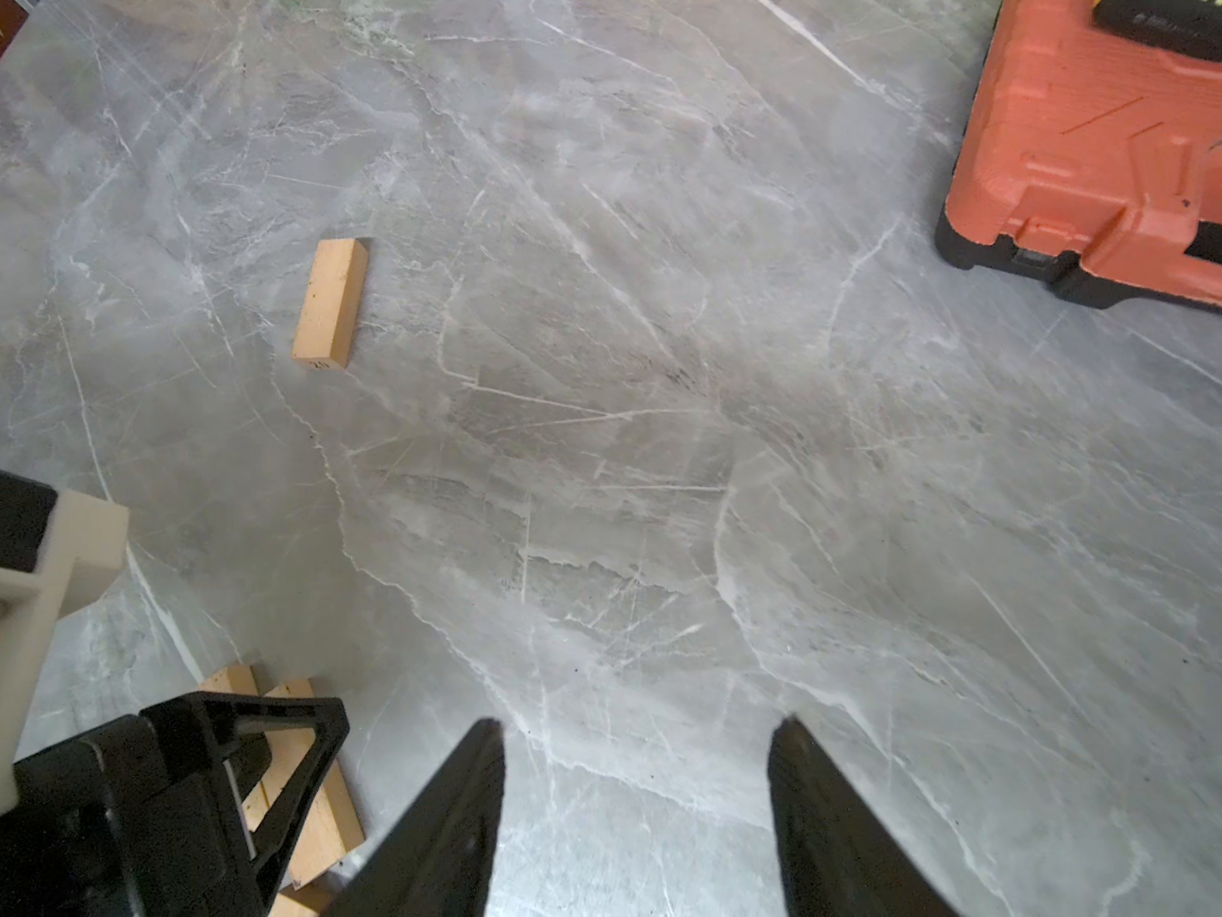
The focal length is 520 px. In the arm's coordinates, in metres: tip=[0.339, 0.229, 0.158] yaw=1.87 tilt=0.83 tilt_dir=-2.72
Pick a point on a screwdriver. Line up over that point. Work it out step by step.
Screwdriver: pixel (1216, 24)
Going straight down, the gripper lands at: (678, 697)
Error right in the picture ≈ 0.232 m
Error up in the picture ≈ 0.248 m
Picture right, in the arm's axes = (cos(yaw), sin(yaw)) = (cos(1.87), sin(1.87)) = (-0.295, 0.956)
Picture up, in the arm's axes = (-sin(yaw), cos(yaw)) = (-0.956, -0.295)
Move = error right × picture right + error up × picture up = 0.232 × (-0.295, 0.956) + 0.248 × (-0.956, -0.295) = (-0.306, 0.149) m
Target = tip + move = (0.339, 0.229) + (-0.306, 0.149) = (0.033, 0.378) m
Distance to move = √((-0.306)² + 0.149²) = 0.340 m
Lined up before the move (within 0.02 m)? 0.340 ≥ 0.02, so no
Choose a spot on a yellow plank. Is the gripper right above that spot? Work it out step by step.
Yellow plank: pixel (334, 292)
Going straight down, the gripper lands at: (678, 697)
Error right in the picture ≈ -0.195 m
Error up in the picture ≈ 0.199 m
Picture right, in the arm's axes = (cos(yaw), sin(yaw)) = (cos(1.87), sin(1.87)) = (-0.295, 0.956)
Picture up, in the arm's axes = (-sin(yaw), cos(yaw)) = (-0.956, -0.295)
Move = error right × picture right + error up × picture up = -0.195 × (-0.295, 0.956) + 0.199 × (-0.956, -0.295) = (-0.133, -0.245) m
Target = tip + move = (0.339, 0.229) + (-0.133, -0.245) = (0.206, -0.016) m
Distance to move = √((-0.133)² + (-0.245)²) = 0.279 m
Lined up (within 0.02 m)? 0.279 ≥ 0.02, so no
